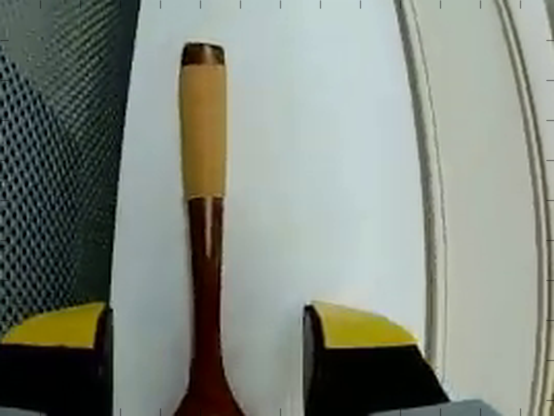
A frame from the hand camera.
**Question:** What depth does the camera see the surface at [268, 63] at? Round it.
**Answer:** 15 cm.

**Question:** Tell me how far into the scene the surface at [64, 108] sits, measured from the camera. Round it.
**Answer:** 15 cm.

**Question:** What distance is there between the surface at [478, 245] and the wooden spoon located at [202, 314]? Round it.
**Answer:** 10 cm.

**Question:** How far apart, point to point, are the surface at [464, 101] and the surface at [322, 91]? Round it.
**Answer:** 6 cm.

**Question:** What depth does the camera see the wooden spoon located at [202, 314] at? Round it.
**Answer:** 14 cm.

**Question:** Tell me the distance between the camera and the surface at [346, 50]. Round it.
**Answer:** 15 cm.

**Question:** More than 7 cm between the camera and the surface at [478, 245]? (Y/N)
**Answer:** Y.

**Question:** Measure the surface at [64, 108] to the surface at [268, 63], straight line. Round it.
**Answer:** 8 cm.

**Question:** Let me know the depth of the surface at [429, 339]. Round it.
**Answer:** 14 cm.

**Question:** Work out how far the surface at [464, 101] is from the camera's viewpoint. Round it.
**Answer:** 16 cm.

